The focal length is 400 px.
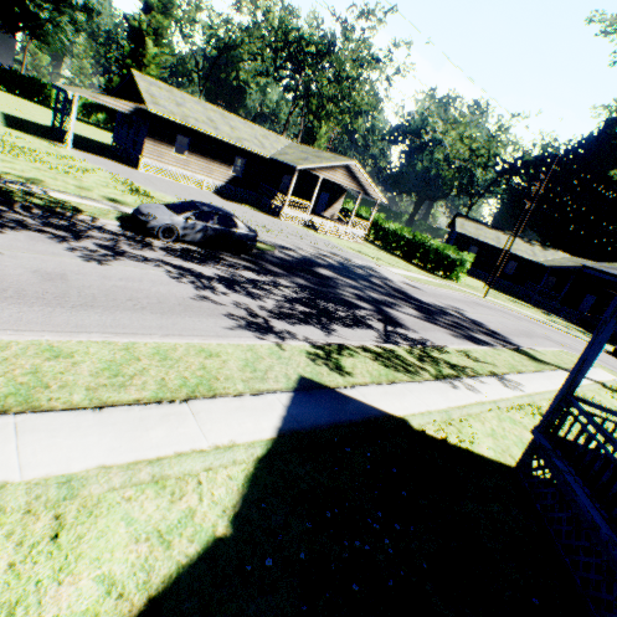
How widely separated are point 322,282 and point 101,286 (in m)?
10.0

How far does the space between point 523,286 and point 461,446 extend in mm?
46185

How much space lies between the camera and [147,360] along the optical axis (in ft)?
24.3

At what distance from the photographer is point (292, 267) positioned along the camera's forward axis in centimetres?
1887

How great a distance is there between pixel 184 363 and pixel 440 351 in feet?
31.8

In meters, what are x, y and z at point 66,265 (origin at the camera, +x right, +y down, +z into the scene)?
(-6.10, -1.09, 10.38)

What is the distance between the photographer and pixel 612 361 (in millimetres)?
26331

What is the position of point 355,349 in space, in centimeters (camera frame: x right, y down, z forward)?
(140, 121, 1154)

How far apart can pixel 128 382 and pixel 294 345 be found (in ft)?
14.8

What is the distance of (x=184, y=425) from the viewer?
6127 millimetres

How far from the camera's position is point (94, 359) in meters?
6.92

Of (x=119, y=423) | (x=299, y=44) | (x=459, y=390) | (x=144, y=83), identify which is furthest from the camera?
(x=299, y=44)

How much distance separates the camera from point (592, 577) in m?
5.55

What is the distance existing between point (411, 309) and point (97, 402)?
1590 cm

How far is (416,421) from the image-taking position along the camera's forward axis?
347 inches

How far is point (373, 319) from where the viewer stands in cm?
1549

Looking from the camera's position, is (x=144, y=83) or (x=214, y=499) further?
(x=144, y=83)

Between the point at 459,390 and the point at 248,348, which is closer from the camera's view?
the point at 248,348

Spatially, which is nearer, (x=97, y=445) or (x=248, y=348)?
(x=97, y=445)

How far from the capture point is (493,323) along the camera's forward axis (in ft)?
78.8

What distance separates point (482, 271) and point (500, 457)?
44466 mm

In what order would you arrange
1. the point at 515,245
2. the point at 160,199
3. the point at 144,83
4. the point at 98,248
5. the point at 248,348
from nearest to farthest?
the point at 248,348 → the point at 98,248 → the point at 160,199 → the point at 144,83 → the point at 515,245

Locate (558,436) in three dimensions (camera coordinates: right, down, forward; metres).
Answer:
(5.21, 2.67, 8.00)
